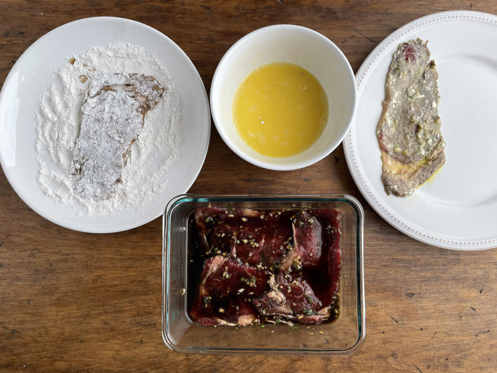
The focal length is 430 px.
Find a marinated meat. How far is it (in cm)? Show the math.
Location: (410, 120)
Opposite edges: (406, 195), (413, 40)
Span in pixels = √((413 - 406)² + (195 - 40)²) = 155 px
True span ≈ 17.8 cm
Depth = focal length · true span / span in pixels = 430 · 17.8 / 155 = 49.4 cm
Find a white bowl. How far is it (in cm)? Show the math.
Location: (293, 53)
Opposite edges: (212, 81), (355, 94)
Span in pixels = √((355 - 212)² + (94 - 81)²) = 144 px
True span ≈ 15.2 cm
Depth = focal length · true span / span in pixels = 430 · 15.2 / 144 = 45.4 cm
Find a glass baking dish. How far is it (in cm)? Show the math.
Location: (257, 334)
Opposite edges: (163, 281), (363, 288)
Span in pixels = √((363 - 163)² + (288 - 281)²) = 200 px
True span ≈ 21.1 cm
Depth = focal length · true span / span in pixels = 430 · 21.1 / 200 = 45.4 cm
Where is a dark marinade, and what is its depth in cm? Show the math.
Location: (264, 266)
Opposite edges: (188, 269), (340, 263)
Span in pixels = √((340 - 188)² + (269 - 263)²) = 152 px
True span ≈ 16.1 cm
Depth = focal length · true span / span in pixels = 430 · 16.1 / 152 = 45.5 cm
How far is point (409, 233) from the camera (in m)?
0.49
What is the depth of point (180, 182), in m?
0.48
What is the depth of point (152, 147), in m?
0.49
